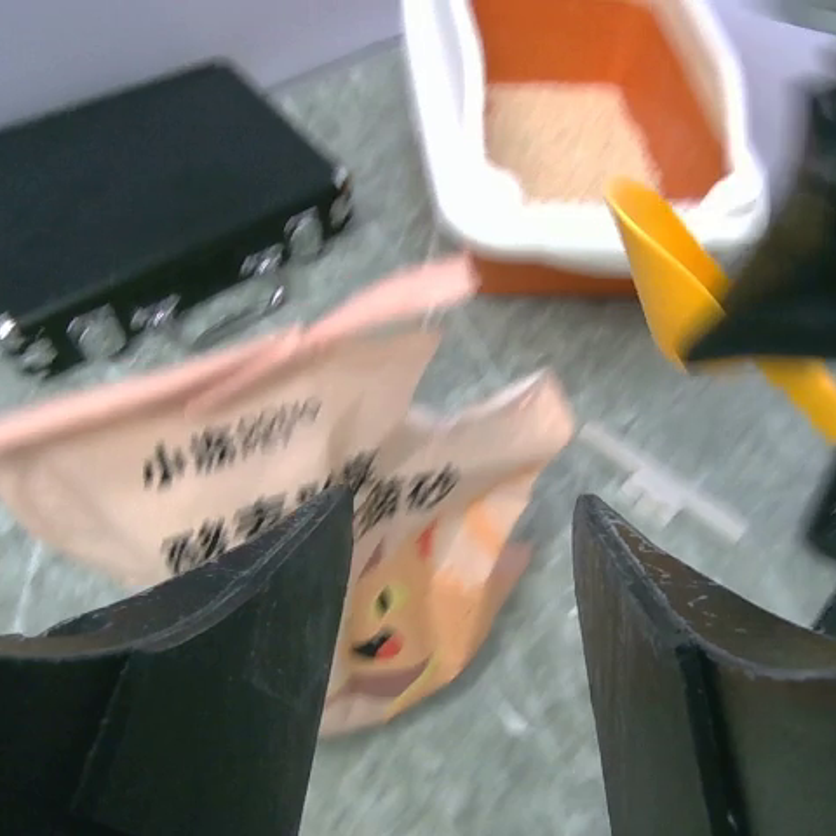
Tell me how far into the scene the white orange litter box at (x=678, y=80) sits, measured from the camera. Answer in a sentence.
Measured from the camera, the white orange litter box at (x=678, y=80) is 65.6 cm away.
